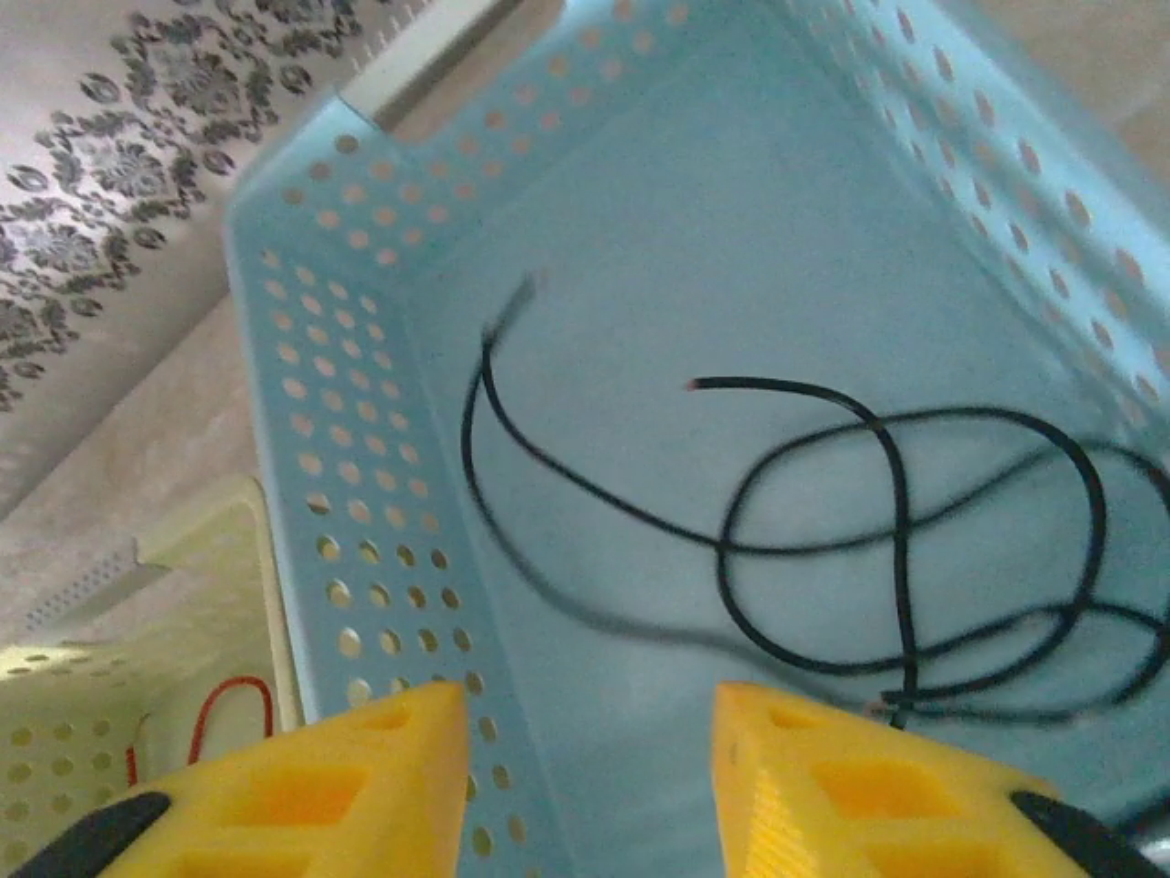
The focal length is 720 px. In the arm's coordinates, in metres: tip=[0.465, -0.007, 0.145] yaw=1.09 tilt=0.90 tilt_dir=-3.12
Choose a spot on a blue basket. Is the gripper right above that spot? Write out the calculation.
Blue basket: pixel (348, 458)
Spot straight below the gripper: (829, 692)
Gap right in the image ≈ -0.136 m
Gap up in the image ≈ 0.075 m
Image right, in the arm's axes = (cos(yaw), sin(yaw)) = (cos(1.09), sin(1.09)) = (0.462, 0.887)
Image up, in the arm's axes = (-sin(yaw), cos(yaw)) = (-0.887, 0.462)
Move = gap right × image right + gap up × image up = -0.136 × (0.462, 0.887) + 0.075 × (-0.887, 0.462) = (-0.129, -0.086) m
Target = tip + move = (0.465, -0.007) + (-0.129, -0.086) = (0.336, -0.093) m
Distance to move = √((-0.129)² + (-0.086)²) = 0.155 m
Lined up (within 0.02 m)? 0.155 ≥ 0.02, so no
